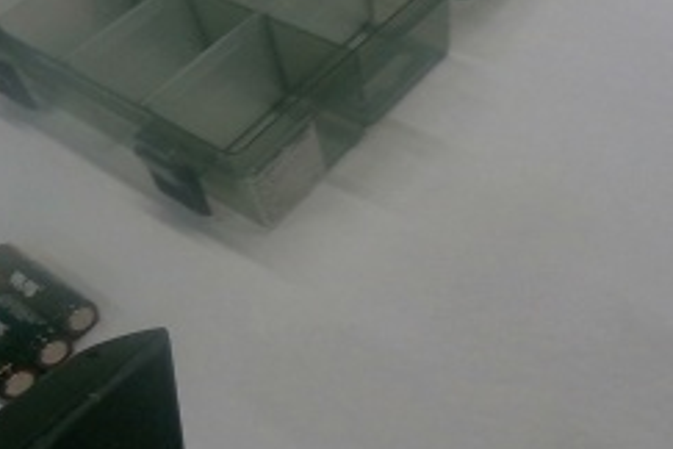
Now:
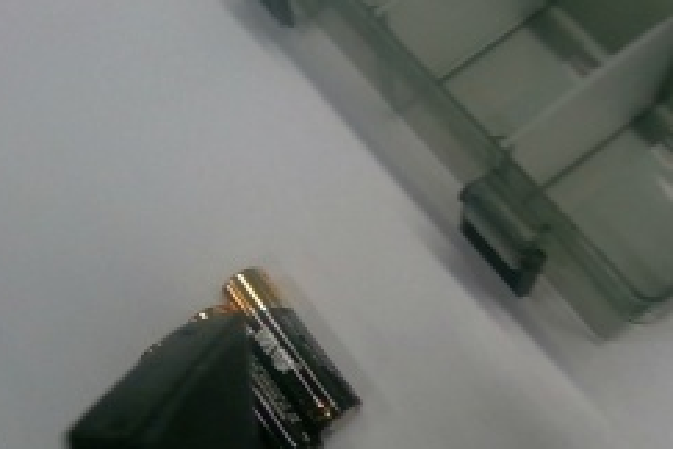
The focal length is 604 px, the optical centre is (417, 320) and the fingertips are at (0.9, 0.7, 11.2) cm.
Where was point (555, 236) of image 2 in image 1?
[183, 149]
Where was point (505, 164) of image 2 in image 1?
[153, 120]
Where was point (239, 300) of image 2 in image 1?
out of view
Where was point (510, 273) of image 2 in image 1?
[182, 194]
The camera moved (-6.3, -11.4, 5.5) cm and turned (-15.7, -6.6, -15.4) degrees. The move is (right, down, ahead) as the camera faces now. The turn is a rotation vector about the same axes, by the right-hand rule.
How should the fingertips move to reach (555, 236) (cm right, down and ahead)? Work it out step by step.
In image 1: (183, 149)
Lens distortion: small
Without the rotation = (183, 149) rotated by (15.7, 6.6, 15.4) degrees = (315, -94)
Shift in y = -94 - 236 = -330 px
Pixels from centre = -94 - 320 = -414 px
Depth = (focal length × move down - pixels from centre × move ahead) / shift = (604 × (-11.4) - (-414) × 5.5) / (-330) = (-6885.6 - (-2277)) / (-330) = -4608.6 / (-330) = 14.0 cm
Right of the camera = (x - centre x) × depth / focal length = (555 - 417) × 14.0 / 604 = 3.2 cm
Down from the camera = (y - centre y) × depth / focal length = (236 - 320) × 14.0 / 604 = -1.9 cm
Offset = (right, down, depth) - fingertips = (3.2, -1.9, 14.0) - (0.9, 0.7, 11.2) = (2.3, -2.6, 2.8) cm
Between the fingers? no
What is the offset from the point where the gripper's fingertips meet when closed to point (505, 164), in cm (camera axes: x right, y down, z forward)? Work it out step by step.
In image 1: (153, 120)
Lens distortion: small
Without the rotation = (153, 120) rotated by (15.7, 6.6, 15.4) degrees = (290, -138)
Shift in y = -138 - 164 = -302 px
Pixels from centre = -138 - 320 = -458 px
Depth = (focal length × move down - pixels from centre × move ahead) / shift = (604 × (-11.4) - (-458) × 5.5) / (-302) = (-6885.6 - (-2519)) / (-302) = -4366.6 / (-302) = 14.5 cm
Right of the camera = (x - centre x) × depth / focal length = (505 - 417) × 14.5 / 604 = 2.1 cm
Down from the camera = (y - centre y) × depth / focal length = (164 - 320) × 14.5 / 604 = -3.7 cm
Offset = (right, down, depth) - fingertips = (2.1, -3.7, 14.5) - (0.9, 0.7, 11.2) = (1.2, -4.4, 3.3) cm
Between the fingers? no
